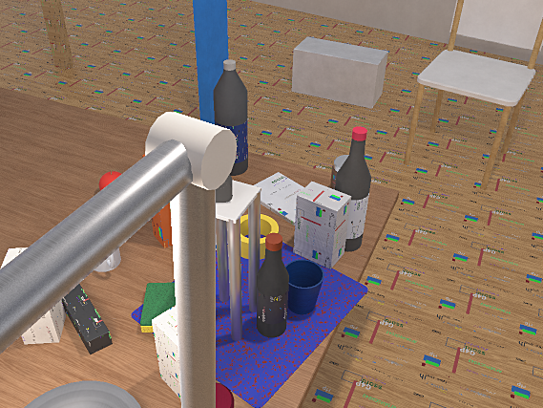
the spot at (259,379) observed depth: 1.03 m
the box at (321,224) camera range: 1.21 m
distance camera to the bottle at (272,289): 1.03 m
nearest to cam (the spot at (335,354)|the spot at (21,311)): the spot at (21,311)
